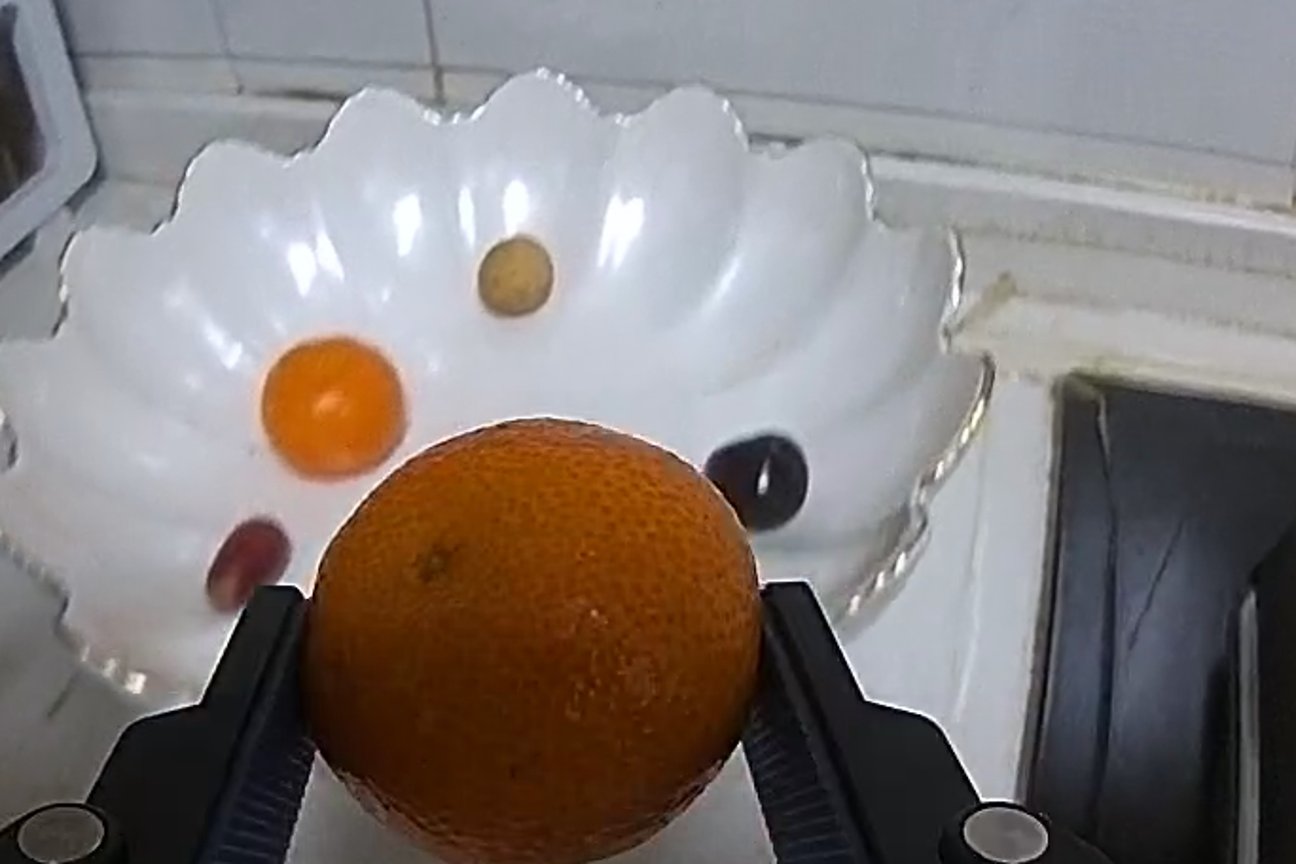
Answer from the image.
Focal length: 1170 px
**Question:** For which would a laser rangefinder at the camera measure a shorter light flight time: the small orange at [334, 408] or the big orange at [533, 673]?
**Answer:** The big orange

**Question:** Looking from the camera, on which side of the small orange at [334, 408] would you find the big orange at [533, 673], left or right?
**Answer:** Right

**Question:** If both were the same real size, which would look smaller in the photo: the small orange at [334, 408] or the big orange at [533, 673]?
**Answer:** The small orange

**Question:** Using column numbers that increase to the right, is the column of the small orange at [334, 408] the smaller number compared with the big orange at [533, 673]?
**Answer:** Yes

